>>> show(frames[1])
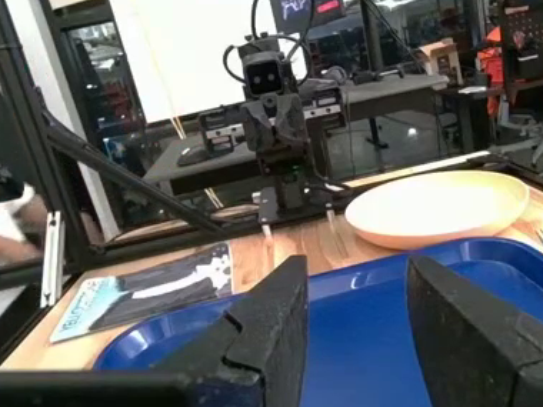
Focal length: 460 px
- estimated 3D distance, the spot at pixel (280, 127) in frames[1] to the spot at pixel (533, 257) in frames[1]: 31.4 centimetres
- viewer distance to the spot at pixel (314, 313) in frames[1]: 47.9 centimetres
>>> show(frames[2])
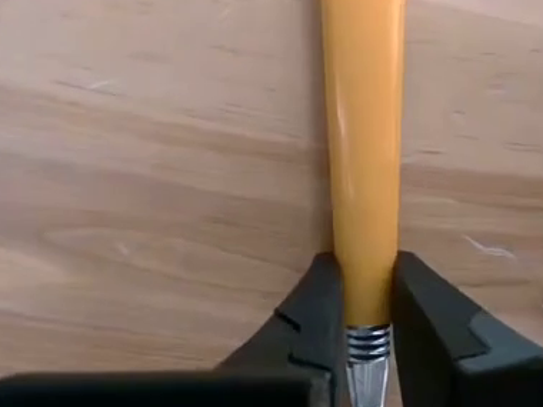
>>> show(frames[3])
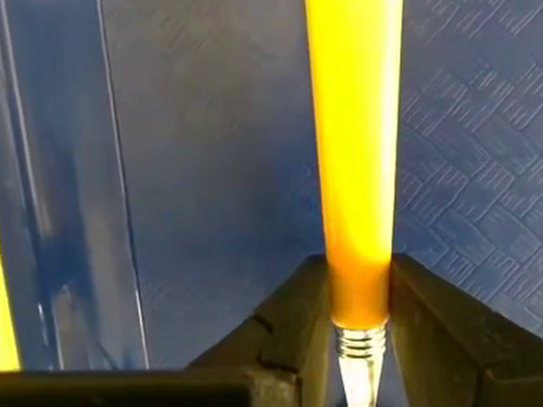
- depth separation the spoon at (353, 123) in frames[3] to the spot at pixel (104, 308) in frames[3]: 4.2 centimetres
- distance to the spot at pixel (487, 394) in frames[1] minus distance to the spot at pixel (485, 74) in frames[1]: -228.6 centimetres
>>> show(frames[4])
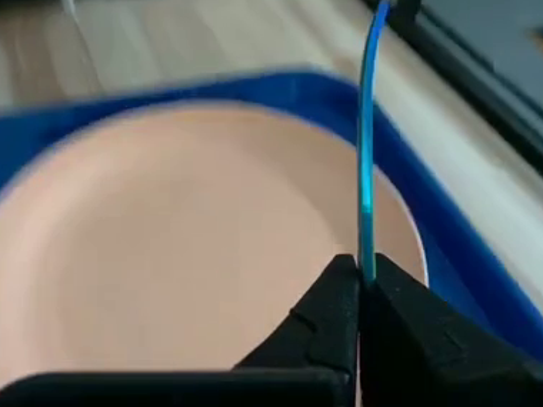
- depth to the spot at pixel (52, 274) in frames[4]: 28.2 centimetres
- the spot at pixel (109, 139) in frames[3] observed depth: 11.5 centimetres
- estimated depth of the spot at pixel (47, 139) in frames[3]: 11.3 centimetres
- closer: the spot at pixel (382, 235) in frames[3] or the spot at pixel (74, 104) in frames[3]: the spot at pixel (382, 235) in frames[3]
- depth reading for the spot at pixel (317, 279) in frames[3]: 9.0 centimetres
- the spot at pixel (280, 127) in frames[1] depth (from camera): 56.0 centimetres
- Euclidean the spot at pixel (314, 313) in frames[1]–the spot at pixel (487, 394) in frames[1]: 42.3 centimetres
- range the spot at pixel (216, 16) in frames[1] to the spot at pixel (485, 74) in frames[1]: 177.8 centimetres
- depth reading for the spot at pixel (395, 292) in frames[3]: 9.4 centimetres
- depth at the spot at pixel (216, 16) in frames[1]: 312.1 centimetres
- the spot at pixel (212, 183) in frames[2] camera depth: 10.9 centimetres
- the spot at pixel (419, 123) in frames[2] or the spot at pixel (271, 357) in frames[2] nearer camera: the spot at pixel (271, 357) in frames[2]
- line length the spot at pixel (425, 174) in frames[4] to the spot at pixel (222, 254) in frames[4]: 15.6 centimetres
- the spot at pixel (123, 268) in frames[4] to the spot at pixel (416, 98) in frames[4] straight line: 29.8 centimetres
